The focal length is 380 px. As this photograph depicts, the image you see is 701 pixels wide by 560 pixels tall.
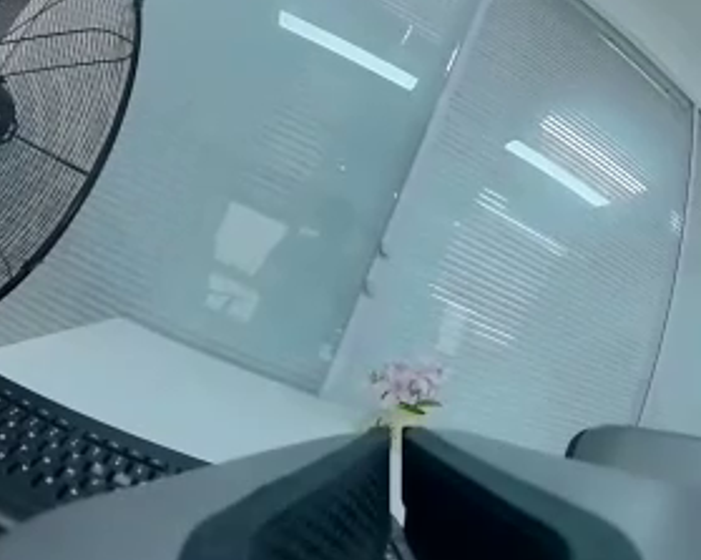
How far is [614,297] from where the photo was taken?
998 millimetres

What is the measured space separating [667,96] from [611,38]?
33.8cm

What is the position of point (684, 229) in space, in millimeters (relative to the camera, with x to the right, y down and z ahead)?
(1220, -161, 1079)

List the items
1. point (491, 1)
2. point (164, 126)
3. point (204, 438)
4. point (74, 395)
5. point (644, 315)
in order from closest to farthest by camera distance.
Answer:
point (74, 395)
point (204, 438)
point (164, 126)
point (491, 1)
point (644, 315)

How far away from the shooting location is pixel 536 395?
3.094ft

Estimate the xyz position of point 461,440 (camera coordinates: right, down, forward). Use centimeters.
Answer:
(2.8, 4.2, 9.2)

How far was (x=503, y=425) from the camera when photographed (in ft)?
3.033

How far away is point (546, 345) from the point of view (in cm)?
94.4

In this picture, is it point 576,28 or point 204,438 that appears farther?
point 576,28

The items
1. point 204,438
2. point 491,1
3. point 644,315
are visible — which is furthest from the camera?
point 644,315

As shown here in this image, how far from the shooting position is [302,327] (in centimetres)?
82.2

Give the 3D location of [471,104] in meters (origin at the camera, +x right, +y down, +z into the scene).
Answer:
(0.313, -0.462, 0.896)

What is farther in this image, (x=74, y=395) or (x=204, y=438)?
(x=204, y=438)

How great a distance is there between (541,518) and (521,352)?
3.199ft

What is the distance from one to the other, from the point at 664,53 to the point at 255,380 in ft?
6.042

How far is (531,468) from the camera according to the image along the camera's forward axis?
2.91 inches

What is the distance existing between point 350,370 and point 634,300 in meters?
0.925

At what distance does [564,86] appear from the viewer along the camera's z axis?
3.171ft

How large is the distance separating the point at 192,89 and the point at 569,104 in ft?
3.461

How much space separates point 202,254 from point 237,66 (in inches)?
17.16

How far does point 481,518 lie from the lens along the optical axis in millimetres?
71

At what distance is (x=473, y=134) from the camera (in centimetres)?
89.7

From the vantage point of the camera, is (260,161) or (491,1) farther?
(491,1)
